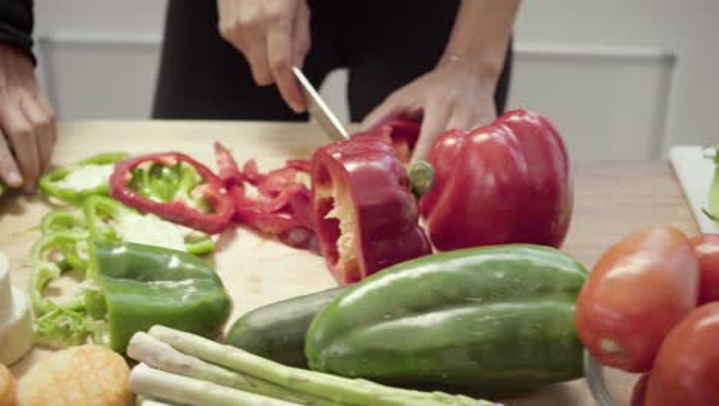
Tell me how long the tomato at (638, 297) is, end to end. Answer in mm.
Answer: 74mm or so.
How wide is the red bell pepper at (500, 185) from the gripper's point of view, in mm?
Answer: Somewhere near 98mm.
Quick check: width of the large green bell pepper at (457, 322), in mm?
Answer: About 73mm.
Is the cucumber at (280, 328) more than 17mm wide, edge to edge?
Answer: yep
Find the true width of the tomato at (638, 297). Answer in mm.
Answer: About 49mm, judging by the image.
